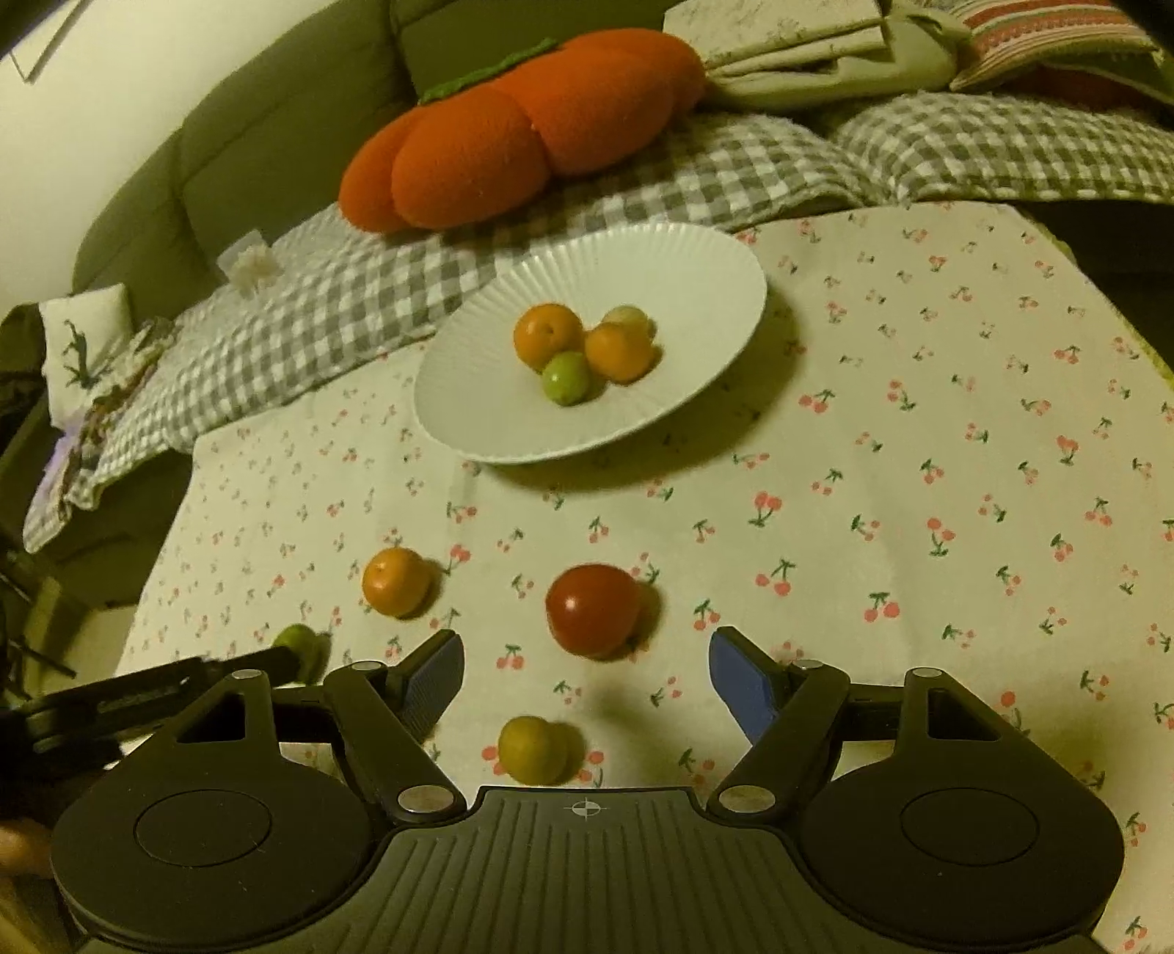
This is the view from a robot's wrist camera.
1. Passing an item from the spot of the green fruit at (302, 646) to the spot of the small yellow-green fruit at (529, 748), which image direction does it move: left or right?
right
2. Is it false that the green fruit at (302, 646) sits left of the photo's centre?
no
